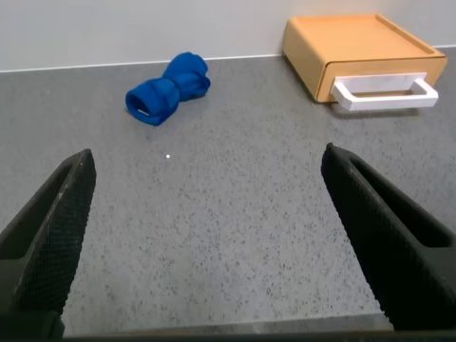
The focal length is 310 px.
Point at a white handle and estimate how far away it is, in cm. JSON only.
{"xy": [372, 84], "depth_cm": 49.9}
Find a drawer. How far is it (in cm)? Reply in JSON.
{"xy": [340, 47], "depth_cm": 53.0}
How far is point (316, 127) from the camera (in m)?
0.484
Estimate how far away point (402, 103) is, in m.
0.468
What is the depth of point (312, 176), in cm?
40.9
